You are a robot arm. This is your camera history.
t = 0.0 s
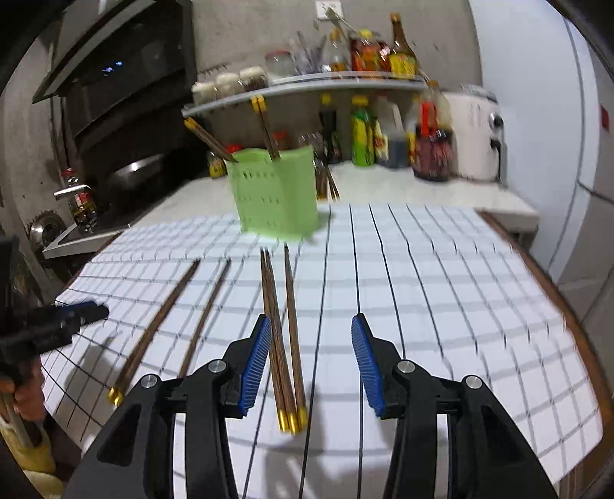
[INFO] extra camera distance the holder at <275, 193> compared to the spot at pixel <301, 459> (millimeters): 209
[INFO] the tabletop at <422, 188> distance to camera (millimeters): 538
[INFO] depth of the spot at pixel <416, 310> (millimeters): 231
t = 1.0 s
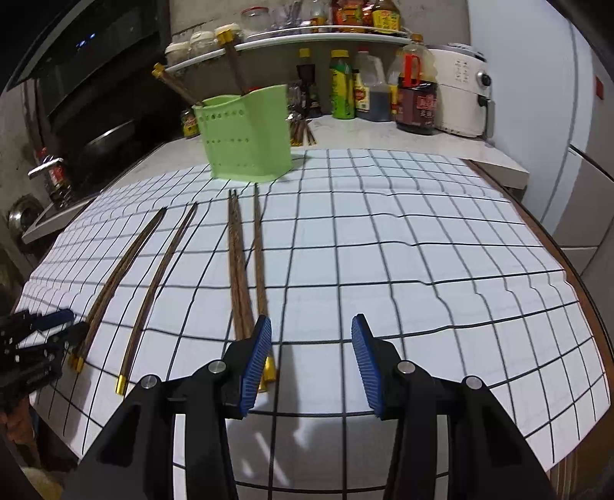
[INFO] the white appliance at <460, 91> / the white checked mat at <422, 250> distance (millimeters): 613
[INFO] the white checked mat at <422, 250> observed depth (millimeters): 202
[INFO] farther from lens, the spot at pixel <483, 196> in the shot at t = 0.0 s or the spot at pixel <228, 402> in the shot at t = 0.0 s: spot at pixel <483, 196> in the shot at t = 0.0 s
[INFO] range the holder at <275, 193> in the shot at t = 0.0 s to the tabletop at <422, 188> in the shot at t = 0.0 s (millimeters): 405
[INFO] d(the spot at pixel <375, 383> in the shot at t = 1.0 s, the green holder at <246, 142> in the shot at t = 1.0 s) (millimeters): 323
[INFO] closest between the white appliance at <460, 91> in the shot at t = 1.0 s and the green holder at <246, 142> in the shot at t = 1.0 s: green holder
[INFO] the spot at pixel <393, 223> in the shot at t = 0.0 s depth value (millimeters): 391
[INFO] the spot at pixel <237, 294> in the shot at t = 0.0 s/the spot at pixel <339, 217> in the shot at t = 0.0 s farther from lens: spot at pixel <339, 217> in the shot at t = 0.0 s
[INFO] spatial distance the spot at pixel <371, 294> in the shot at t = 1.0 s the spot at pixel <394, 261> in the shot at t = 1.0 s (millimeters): 42
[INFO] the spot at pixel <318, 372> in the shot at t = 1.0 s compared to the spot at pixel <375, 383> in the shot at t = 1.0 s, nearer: spot at pixel <375, 383> in the shot at t = 1.0 s
